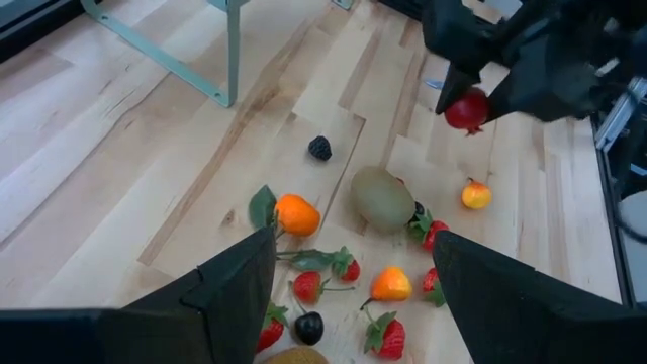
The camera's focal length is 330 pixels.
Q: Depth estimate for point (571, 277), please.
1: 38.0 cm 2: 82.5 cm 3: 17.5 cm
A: 1
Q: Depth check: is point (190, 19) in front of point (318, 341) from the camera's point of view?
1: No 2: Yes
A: 1
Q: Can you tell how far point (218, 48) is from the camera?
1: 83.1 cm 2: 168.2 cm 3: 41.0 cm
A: 3
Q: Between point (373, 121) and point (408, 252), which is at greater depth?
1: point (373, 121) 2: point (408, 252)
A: 1
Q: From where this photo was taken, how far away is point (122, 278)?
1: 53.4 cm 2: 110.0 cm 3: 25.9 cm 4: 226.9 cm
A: 3
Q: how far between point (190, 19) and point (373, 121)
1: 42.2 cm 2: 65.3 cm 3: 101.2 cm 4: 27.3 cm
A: 4
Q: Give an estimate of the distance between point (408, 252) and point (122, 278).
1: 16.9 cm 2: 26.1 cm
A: 2
